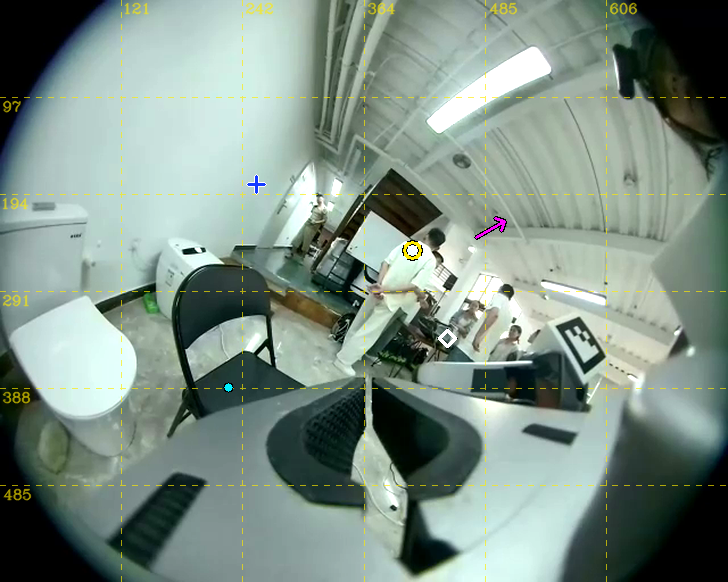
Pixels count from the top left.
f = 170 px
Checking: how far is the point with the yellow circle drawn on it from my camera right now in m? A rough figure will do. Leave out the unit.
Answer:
1.5
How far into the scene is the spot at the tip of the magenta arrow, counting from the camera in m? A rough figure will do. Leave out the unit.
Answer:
2.2
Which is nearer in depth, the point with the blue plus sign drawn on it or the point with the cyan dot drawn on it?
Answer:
point with the cyan dot drawn on it
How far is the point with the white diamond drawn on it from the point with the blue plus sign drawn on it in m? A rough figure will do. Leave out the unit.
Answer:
3.0
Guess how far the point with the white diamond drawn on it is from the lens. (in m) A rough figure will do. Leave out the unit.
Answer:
1.8
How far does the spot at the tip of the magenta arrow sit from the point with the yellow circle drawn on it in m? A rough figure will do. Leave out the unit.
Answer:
2.1
